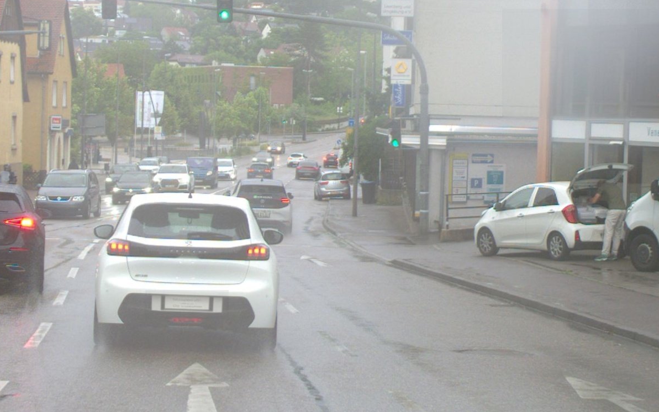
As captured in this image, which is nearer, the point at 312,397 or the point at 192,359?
the point at 312,397

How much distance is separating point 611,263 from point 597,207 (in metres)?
1.39

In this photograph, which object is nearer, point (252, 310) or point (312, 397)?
point (312, 397)

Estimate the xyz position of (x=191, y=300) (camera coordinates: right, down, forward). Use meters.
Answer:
(-1.19, 0.81, 16.31)

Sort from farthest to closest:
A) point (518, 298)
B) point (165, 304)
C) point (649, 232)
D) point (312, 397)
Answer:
point (649, 232) > point (518, 298) > point (165, 304) > point (312, 397)

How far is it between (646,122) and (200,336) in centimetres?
2338

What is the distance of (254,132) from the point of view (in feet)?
54.1

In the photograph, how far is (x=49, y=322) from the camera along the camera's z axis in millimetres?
19821

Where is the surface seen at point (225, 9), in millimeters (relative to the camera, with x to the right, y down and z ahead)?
(-2940, -5543, 53505)

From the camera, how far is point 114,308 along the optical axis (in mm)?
16425

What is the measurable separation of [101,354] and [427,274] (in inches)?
679

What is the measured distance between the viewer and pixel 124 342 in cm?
1631

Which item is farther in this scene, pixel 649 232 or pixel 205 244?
pixel 649 232

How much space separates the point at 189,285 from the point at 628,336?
693cm

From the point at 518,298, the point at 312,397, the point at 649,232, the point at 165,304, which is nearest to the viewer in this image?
the point at 312,397

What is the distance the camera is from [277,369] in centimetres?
1626

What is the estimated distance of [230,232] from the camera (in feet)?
54.4

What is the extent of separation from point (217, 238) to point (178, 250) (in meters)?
0.38

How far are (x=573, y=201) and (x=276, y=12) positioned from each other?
1922 cm

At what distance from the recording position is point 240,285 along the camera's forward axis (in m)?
16.5

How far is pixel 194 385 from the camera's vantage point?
14306mm

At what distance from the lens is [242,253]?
16.4 metres

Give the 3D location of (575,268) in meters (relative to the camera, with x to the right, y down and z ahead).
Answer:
(4.31, 1.09, 33.39)
